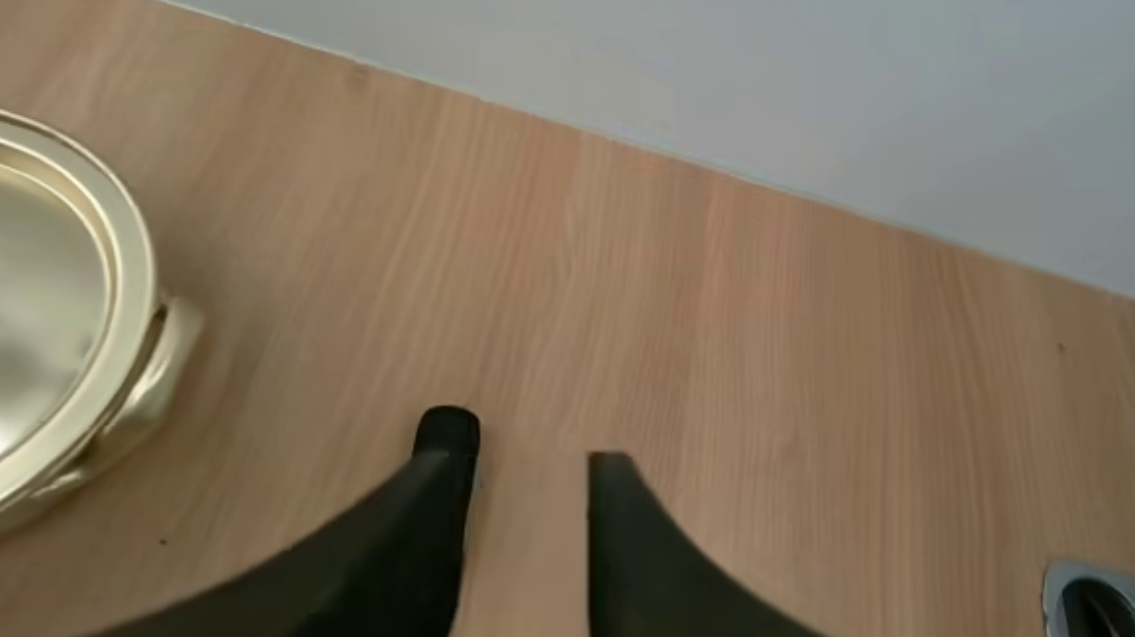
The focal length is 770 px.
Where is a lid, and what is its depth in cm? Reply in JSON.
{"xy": [67, 273], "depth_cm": 26.8}
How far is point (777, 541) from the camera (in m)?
0.367
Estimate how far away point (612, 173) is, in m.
0.448
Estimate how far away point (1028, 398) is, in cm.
44.7
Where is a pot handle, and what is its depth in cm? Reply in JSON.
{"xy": [146, 404], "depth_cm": 24.2}
